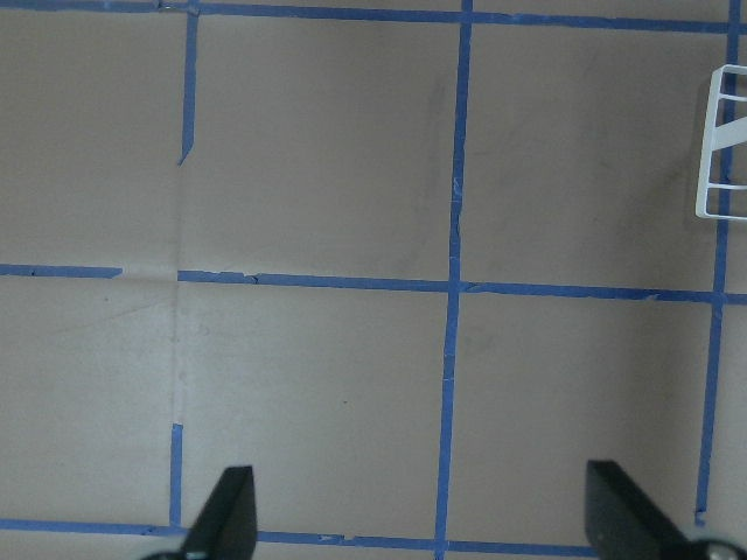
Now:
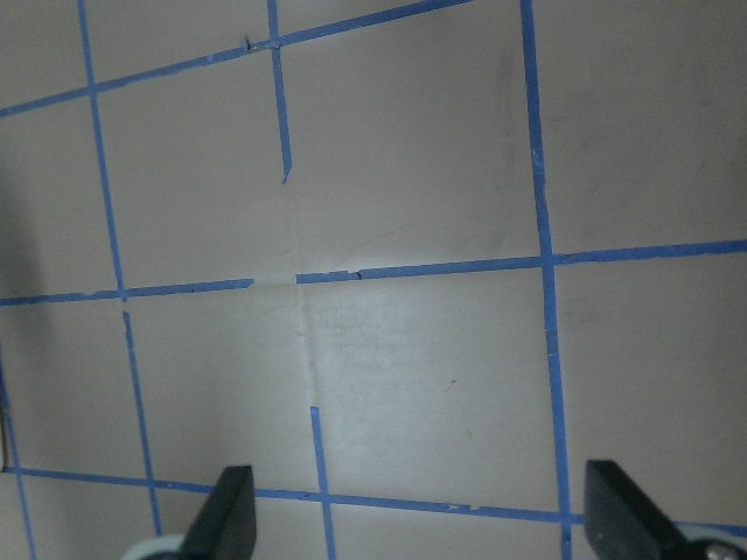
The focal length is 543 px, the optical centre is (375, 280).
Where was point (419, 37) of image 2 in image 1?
[357, 44]
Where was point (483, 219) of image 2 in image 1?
[398, 238]
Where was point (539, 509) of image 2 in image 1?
[416, 537]
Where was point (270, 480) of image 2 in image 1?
[104, 512]
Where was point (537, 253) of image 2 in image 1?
[446, 278]
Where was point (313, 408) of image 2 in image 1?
[176, 426]
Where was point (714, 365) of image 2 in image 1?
[587, 398]
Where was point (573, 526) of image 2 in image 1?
[446, 553]
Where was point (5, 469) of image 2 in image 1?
out of view
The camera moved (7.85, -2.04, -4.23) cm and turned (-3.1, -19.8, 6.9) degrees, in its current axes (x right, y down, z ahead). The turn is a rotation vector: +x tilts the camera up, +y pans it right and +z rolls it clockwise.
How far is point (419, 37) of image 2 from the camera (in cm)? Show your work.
In image 1: (357, 44)
Lens distortion: small
Without the rotation = (357, 44) rotated by (3.1, 19.8, -6.9) degrees = (519, -10)
Parallax in x = 519 − 419 = 100 px
Pixels from centre = 519 − 375 = 144 px
Depth = (focal length × move right − pixels from centre × move ahead) ÷ parallax = (543 × 7.85 − 144 × (-4.23)) ÷ 100 = (4262.55 − (-609.12)) ÷ 100 = 4871.67 ÷ 100 = 48.7 cm
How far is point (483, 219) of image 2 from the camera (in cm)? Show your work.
In image 1: (398, 238)
Lens distortion: small
Without the rotation = (398, 238) rotated by (3.1, 19.8, -6.9) degrees = (589, 189)
Parallax in x = 589 − 483 = 106 px
Pixels from centre = 589 − 375 = 214 px
Depth = (focal length × move right − pixels from centre × move ahead) ÷ parallax = (543 × 7.85 − 214 × (-4.23)) ÷ 106 = (4262.55 − (-905.22)) ÷ 106 = 5167.77 ÷ 106 = 48.8 cm
